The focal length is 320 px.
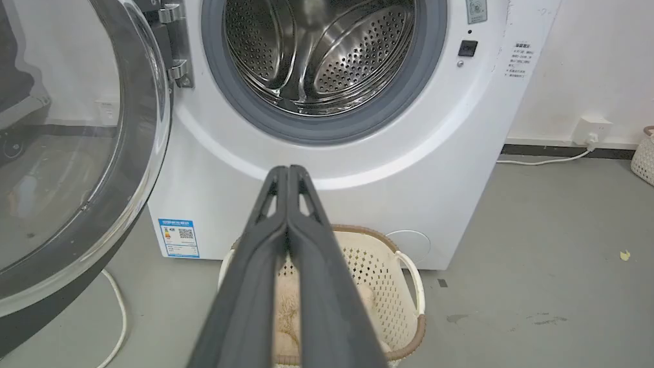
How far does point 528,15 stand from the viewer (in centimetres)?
40.0

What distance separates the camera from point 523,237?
2.784 ft

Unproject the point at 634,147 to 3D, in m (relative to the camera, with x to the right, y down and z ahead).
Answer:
(1.104, -0.129, 1.172)

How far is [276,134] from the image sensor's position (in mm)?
510

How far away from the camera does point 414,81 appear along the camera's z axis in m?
0.467

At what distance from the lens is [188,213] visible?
0.576 metres

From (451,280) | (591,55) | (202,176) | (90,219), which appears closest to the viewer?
(90,219)

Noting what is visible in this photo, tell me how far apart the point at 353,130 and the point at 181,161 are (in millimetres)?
289

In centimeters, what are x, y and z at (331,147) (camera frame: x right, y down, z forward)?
(0.6, -6.0, 52.7)

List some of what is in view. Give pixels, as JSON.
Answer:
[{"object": "door", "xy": [2, 127]}]

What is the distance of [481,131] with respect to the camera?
0.500m

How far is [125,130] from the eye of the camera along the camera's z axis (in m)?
0.322

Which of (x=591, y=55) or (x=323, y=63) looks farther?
(x=591, y=55)

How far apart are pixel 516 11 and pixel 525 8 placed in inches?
0.48

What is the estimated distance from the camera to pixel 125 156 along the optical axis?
0.328 m

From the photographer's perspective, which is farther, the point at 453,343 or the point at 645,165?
the point at 645,165

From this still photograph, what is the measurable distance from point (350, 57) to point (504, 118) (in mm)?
410

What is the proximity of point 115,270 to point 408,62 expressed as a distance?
69.9 centimetres
